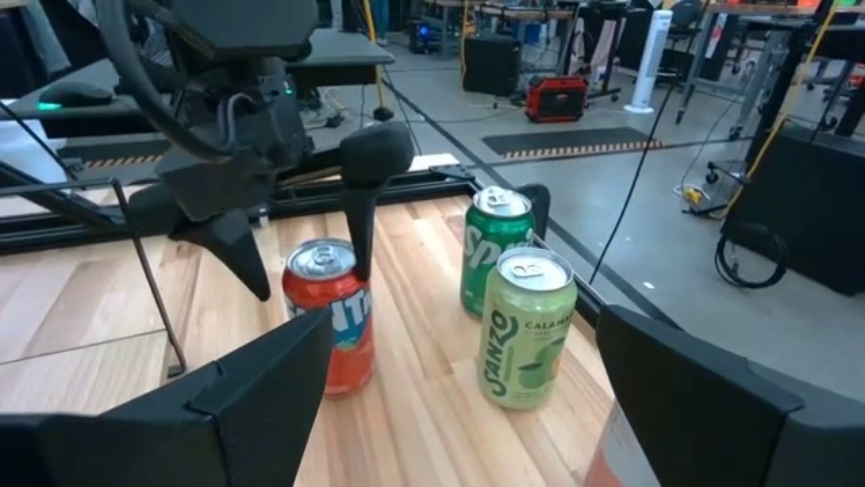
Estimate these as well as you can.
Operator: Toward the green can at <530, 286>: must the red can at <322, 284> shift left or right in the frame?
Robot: right
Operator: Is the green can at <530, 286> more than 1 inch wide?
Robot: yes
